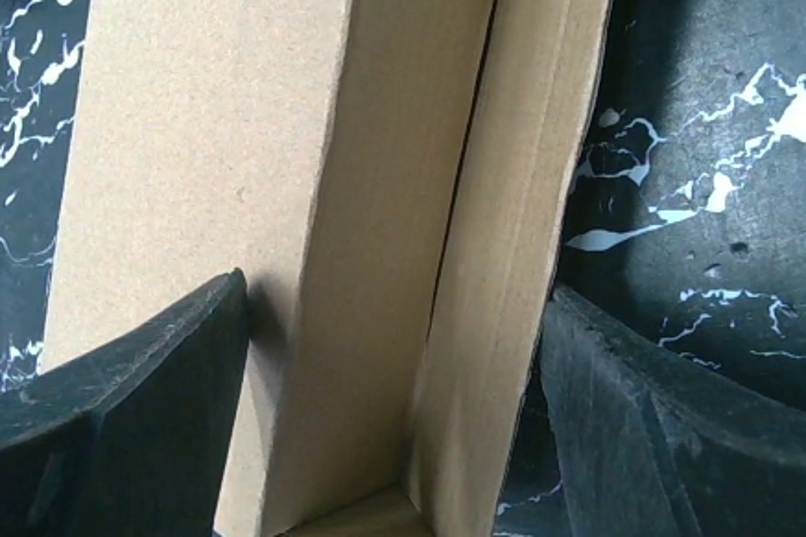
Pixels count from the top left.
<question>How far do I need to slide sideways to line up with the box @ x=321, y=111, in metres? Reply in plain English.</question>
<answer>The lateral shift required before the jaws line up with the box @ x=321, y=111 is 0.013 metres left.</answer>
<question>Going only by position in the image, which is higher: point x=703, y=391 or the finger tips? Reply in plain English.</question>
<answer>The finger tips are higher in the image.</answer>
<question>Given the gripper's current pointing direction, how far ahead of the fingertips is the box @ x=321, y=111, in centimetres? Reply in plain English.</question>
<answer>Measured along the approach axis, the fingertips are short of the box @ x=321, y=111 by 2.0 centimetres.</answer>
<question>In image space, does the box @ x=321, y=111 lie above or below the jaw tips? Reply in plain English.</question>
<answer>In the frame, the box @ x=321, y=111 is above the jaw tips.</answer>
